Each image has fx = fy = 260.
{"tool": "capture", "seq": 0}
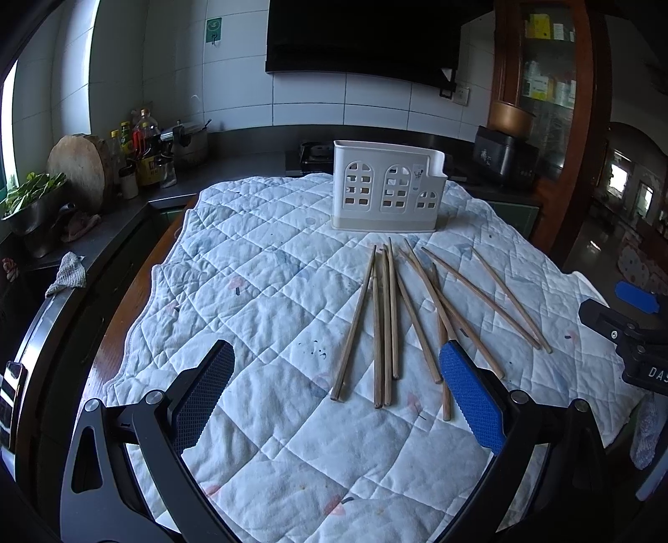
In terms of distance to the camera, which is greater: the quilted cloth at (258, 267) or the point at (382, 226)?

point at (382, 226)

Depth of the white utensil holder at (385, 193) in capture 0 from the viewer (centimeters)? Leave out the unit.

40.0

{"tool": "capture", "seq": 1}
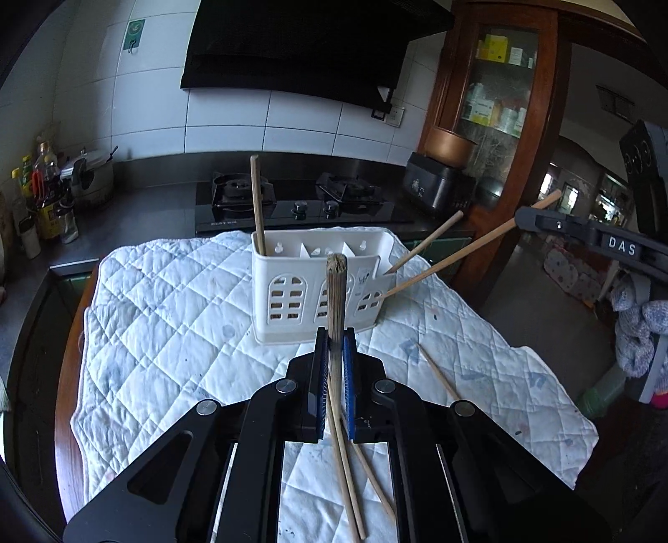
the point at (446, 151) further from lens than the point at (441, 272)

nope

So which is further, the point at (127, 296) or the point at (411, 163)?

point at (411, 163)

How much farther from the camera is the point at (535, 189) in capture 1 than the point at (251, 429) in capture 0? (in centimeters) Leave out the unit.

72.7

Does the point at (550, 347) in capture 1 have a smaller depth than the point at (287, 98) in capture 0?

nope

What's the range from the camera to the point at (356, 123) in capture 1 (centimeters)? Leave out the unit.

107.0

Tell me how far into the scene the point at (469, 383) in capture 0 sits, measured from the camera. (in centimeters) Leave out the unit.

7.9

